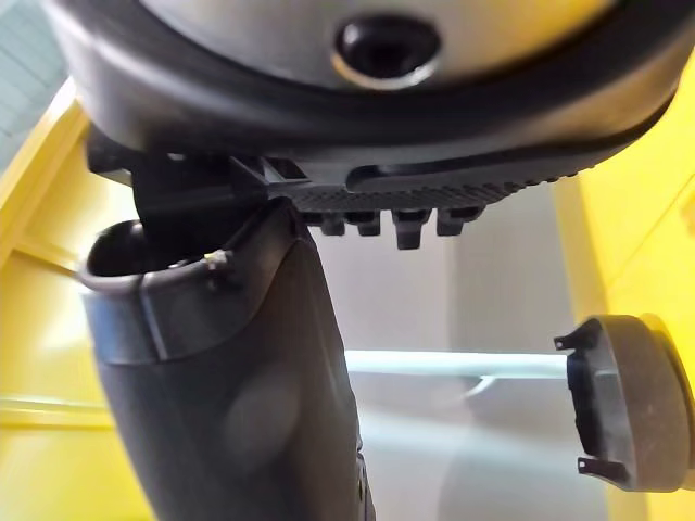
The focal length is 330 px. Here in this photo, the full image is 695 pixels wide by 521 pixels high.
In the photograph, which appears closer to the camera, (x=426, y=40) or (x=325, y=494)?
(x=426, y=40)

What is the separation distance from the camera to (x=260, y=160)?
67mm

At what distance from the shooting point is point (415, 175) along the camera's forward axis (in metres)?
0.065

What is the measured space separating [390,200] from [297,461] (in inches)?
2.45

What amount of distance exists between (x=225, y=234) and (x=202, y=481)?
47 millimetres

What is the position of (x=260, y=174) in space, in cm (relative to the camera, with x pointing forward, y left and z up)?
(7.0, 2.0, 1.9)

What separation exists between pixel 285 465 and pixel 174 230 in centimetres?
5.3

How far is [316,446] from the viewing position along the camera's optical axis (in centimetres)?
7.3

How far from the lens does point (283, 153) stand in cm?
6.2

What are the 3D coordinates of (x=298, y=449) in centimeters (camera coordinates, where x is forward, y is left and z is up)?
(6.8, 1.2, -3.8)

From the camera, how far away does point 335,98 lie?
0.055 m

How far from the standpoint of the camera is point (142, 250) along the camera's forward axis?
0.220ft

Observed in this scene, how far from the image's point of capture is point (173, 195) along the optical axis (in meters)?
0.066

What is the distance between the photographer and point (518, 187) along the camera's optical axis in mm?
74

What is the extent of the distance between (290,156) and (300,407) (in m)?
0.049

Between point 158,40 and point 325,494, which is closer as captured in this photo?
point 158,40

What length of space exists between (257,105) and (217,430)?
55 millimetres

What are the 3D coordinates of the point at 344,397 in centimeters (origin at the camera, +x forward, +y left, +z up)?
(9.1, 0.3, -3.7)

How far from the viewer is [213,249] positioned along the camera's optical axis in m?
0.069

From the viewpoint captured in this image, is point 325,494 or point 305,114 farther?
point 325,494

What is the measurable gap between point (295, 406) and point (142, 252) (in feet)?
0.144
